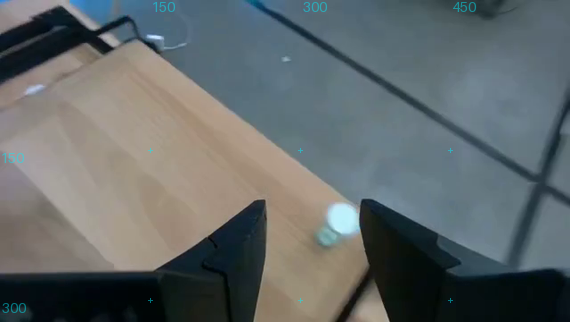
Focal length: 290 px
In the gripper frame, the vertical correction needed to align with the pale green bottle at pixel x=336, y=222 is 73 mm down.
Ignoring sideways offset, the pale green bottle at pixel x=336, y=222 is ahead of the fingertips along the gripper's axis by 106 mm.
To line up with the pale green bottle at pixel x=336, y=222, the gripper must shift right.
